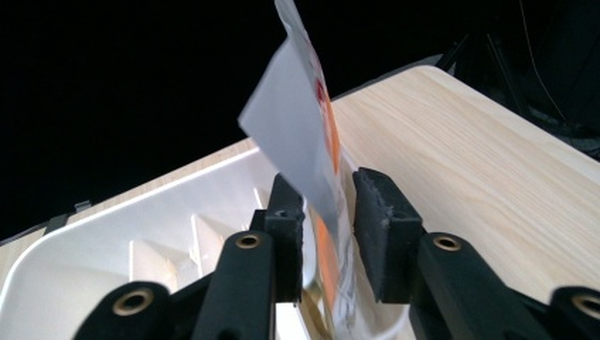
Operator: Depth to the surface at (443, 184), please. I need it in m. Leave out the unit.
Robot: 0.29
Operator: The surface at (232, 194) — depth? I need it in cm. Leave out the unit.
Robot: 25
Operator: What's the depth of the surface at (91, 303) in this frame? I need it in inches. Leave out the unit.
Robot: 10
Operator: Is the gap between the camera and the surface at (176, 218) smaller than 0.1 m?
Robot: Nope.
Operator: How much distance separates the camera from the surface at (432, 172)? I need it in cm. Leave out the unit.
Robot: 30
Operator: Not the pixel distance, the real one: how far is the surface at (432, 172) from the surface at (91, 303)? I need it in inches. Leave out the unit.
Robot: 13
